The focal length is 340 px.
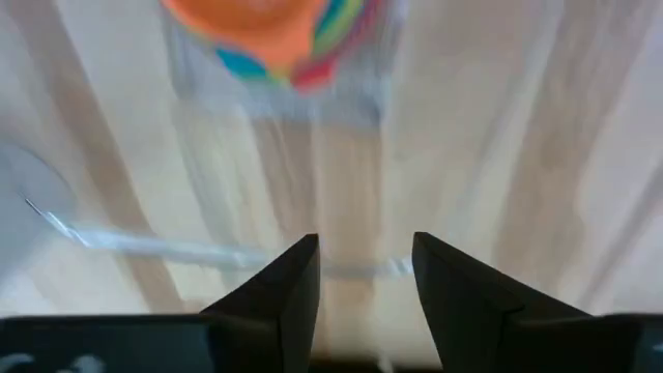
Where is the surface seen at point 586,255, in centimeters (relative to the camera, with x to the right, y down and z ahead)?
(19.2, 5.0, 25.3)

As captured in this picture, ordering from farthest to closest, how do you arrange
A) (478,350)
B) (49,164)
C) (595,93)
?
(49,164), (595,93), (478,350)

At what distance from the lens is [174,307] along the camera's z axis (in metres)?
0.305

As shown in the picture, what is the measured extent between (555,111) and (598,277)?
0.158 meters

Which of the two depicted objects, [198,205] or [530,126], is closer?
[530,126]

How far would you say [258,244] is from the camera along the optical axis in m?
0.260

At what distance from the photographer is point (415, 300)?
0.946 ft

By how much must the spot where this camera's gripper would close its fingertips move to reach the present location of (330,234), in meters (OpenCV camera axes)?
(-0.013, 0.014, 0.142)

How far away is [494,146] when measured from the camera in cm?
20.8

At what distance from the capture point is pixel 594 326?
40 mm

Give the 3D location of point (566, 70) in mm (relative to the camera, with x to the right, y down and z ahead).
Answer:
(127, -65, 182)

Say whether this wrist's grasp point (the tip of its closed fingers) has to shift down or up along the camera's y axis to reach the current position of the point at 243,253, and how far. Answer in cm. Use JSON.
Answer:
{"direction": "down", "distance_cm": 3.1}

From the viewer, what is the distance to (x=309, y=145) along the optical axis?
21.3 cm

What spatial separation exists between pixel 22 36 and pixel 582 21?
0.981 ft

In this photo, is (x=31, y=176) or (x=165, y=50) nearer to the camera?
(x=165, y=50)

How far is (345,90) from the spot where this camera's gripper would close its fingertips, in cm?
11.3

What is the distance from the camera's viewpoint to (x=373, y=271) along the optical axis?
0.271 m

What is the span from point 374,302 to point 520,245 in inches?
4.96

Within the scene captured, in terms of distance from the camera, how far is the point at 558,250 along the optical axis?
252 millimetres

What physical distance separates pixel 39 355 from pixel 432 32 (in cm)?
19.1

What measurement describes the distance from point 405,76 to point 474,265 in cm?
13.5

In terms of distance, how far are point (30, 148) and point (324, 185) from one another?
19.8 cm

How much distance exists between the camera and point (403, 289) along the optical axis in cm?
28.1

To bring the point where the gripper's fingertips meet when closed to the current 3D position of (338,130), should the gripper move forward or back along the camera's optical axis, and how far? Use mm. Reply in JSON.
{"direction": "forward", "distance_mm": 97}

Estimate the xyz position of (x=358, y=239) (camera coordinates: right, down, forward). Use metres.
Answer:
(0.018, 0.038, 0.254)

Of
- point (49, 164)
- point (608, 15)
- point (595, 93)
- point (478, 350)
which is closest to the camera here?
point (478, 350)
